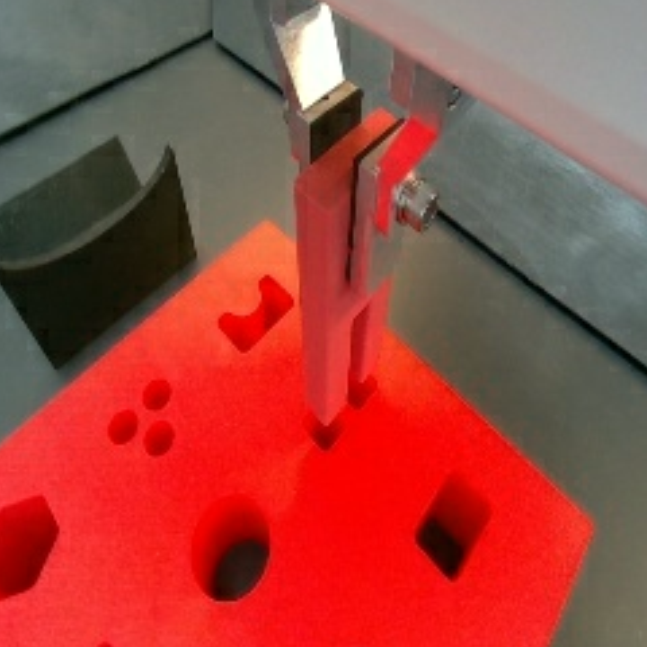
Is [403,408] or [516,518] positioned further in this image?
[403,408]

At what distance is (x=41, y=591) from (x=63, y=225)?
23.5cm

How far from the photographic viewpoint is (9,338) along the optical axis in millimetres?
298

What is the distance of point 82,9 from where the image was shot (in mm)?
427

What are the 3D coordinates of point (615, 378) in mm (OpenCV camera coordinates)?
(201, 29, 288)

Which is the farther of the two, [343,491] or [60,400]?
[60,400]

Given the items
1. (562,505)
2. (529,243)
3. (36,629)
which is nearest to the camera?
(36,629)

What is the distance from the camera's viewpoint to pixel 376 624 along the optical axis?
0.17m

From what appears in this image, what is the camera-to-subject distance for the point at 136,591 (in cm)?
17.4

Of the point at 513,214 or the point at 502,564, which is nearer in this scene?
the point at 502,564

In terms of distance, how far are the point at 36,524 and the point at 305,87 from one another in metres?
0.20

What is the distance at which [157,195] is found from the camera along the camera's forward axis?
0.945ft

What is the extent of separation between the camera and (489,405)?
0.28m

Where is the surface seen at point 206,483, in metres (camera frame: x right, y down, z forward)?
(-0.055, 0.057, 0.198)

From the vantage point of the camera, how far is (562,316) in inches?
12.32

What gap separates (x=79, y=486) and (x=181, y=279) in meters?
0.16

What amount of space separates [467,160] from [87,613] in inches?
13.39

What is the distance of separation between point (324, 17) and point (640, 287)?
28.1 centimetres

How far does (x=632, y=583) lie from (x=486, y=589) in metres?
0.11

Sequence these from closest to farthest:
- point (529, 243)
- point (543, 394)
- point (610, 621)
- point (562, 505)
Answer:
point (562, 505)
point (610, 621)
point (543, 394)
point (529, 243)

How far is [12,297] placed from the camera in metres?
0.25

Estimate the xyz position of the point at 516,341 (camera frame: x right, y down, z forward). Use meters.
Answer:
(0.138, 0.010, 0.302)

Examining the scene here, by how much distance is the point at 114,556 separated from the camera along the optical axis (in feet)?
0.59
